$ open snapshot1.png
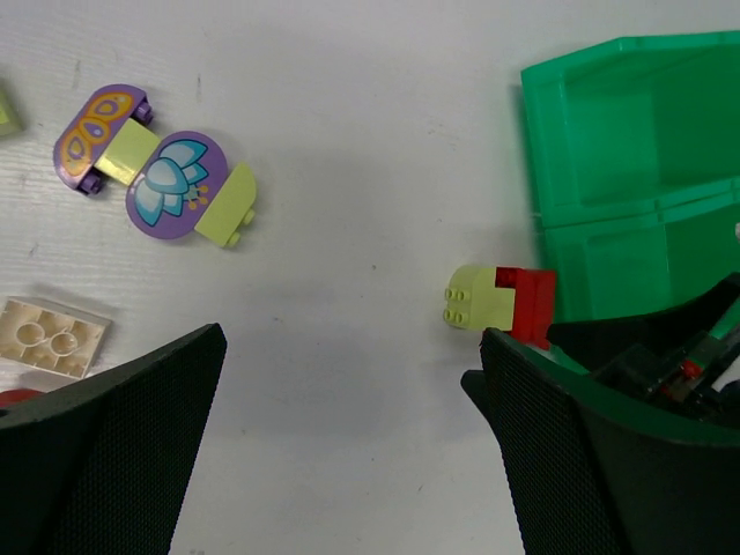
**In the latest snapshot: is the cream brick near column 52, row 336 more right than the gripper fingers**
no

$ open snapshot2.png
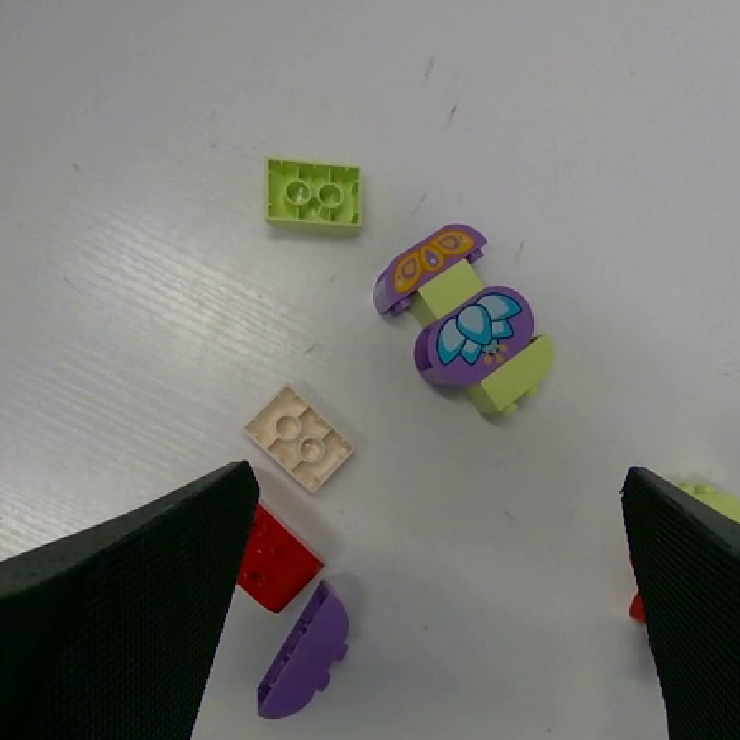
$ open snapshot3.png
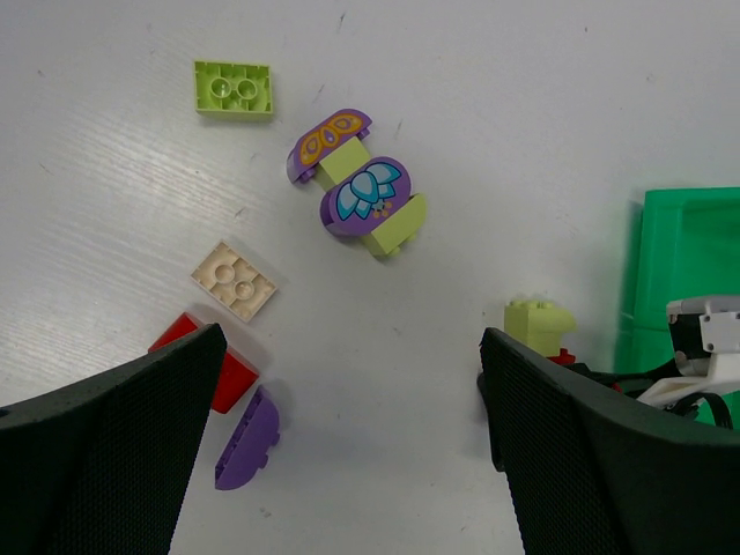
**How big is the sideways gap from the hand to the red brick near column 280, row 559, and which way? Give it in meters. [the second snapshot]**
0.078 left

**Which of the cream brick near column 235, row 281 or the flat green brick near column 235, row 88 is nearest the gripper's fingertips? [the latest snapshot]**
cream brick

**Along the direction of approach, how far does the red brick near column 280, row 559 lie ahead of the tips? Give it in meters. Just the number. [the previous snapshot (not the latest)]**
0.049

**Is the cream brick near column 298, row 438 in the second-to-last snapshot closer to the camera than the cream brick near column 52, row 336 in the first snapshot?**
no

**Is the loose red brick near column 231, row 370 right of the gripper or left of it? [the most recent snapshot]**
left

